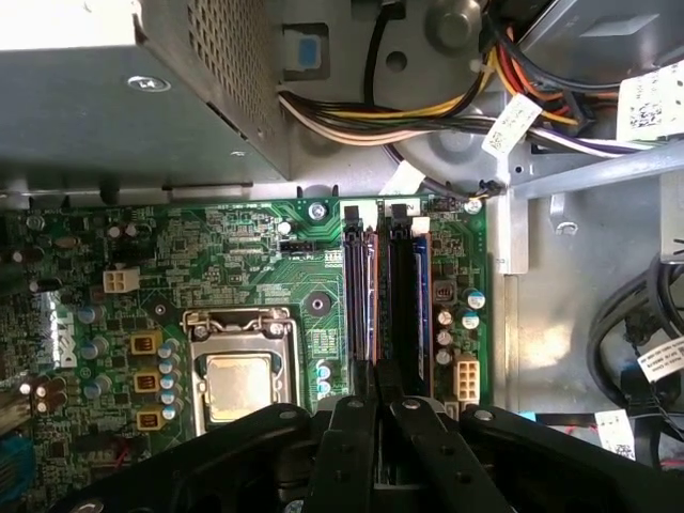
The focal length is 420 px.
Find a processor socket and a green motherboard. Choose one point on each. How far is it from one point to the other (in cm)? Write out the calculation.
Processor socket: at (243, 347), depth ≈ 19.7 cm
Green motherboard: at (122, 299), depth ≈ 19.9 cm
Difference in the image plane ≈ 6.2 cm
Depth difference = 19.9 − 19.7 = 0.2 cm
Distance = √(difference in the image plane² + depth difference²) = √(6.2² + 0.2²) = 6.2 cm
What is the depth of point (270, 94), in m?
0.16
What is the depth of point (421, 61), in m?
0.20
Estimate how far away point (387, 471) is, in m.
0.12
